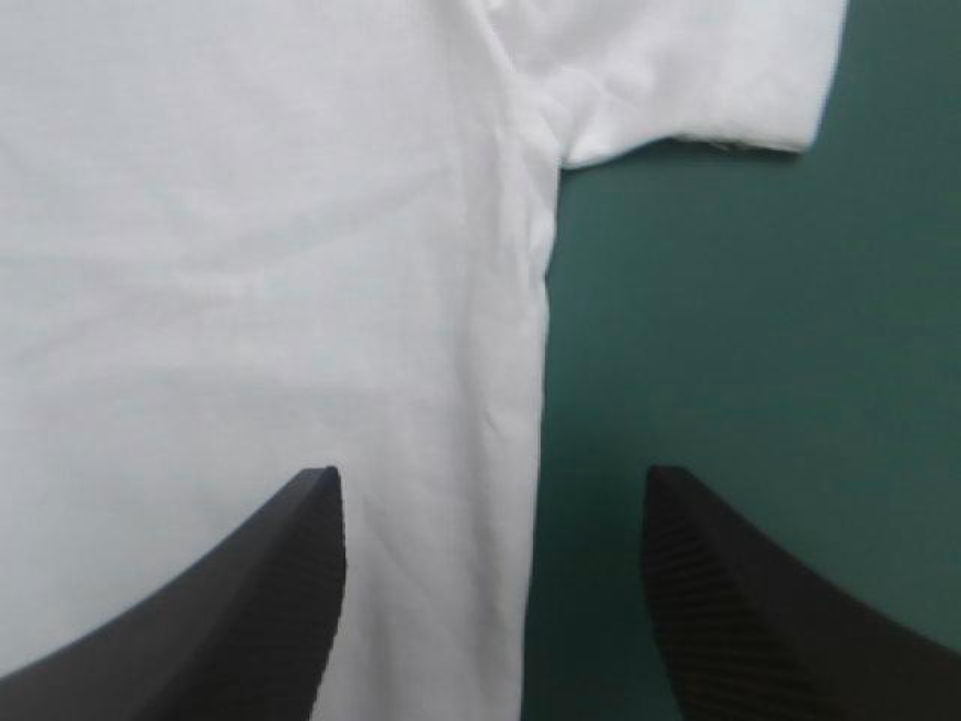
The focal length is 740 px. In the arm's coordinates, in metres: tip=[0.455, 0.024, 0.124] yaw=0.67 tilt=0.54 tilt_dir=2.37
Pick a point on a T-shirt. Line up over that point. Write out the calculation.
T-shirt: at (278, 206)
Where the gripper would land: (498, 504)
Gap right in the picture ≈ -0.054 m
Gap up in the picture ≈ 0.068 m
Picture right, in the arm's axes = (cos(yaw), sin(yaw)) = (cos(0.67), sin(0.67)) = (0.784, 0.621)
Picture up, in the arm's axes = (-sin(yaw), cos(yaw)) = (-0.621, 0.784)
Move = gap right × picture right + gap up × picture up = -0.054 × (0.784, 0.621) + 0.068 × (-0.621, 0.784) = (-0.085, 0.020) m
Goal = tip + move = (0.455, 0.024) + (-0.085, 0.020) = (0.370, 0.044) m
Distance to move = √((-0.085)² + 0.020²) = 0.087 m
Lined up already (within 0.02 m)? 0.087 ≥ 0.02, so no
